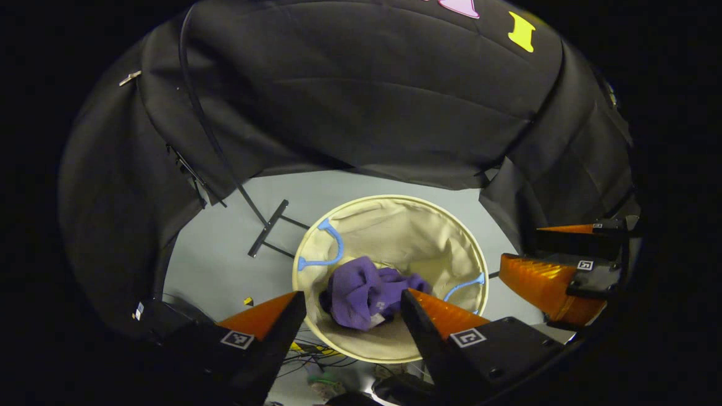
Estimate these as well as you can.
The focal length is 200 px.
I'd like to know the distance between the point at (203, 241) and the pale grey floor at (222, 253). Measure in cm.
15.6
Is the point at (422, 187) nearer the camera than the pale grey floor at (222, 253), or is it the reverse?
pale grey floor at (222, 253)
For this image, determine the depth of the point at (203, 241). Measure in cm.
80.6
